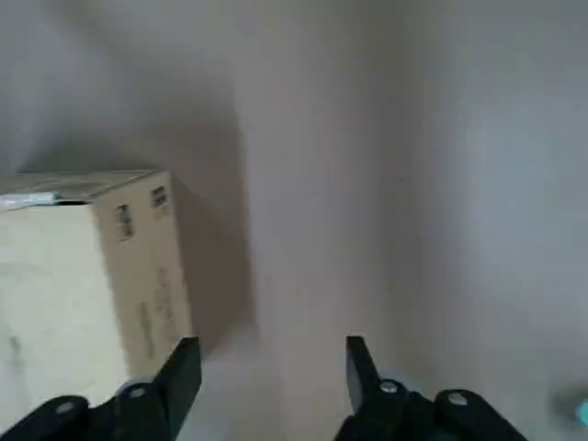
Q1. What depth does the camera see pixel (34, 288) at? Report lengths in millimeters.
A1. The range from the camera to pixel (34, 288) is 380 mm.

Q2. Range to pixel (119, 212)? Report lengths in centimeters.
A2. From where the picture was taken, pixel (119, 212) is about 39.3 cm away.

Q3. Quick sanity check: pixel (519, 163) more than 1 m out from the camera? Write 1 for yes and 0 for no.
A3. 0

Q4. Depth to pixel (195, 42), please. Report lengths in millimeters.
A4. The camera is separated from pixel (195, 42) by 474 mm.

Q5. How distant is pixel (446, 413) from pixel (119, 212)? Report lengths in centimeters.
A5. The distance separating pixel (119, 212) and pixel (446, 413) is roughly 38.5 cm.

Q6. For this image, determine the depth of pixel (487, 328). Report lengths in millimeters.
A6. Measured from the camera, pixel (487, 328) is 580 mm away.

